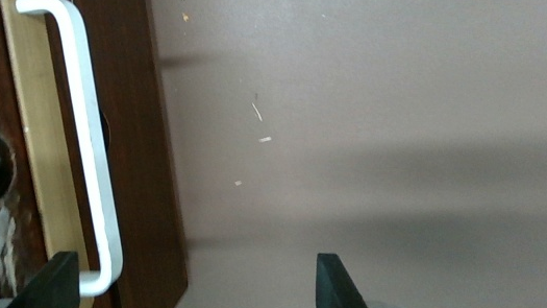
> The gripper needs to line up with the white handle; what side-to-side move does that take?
I'd say 6.0 centimetres to the left.
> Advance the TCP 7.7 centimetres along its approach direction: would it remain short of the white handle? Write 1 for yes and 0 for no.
0
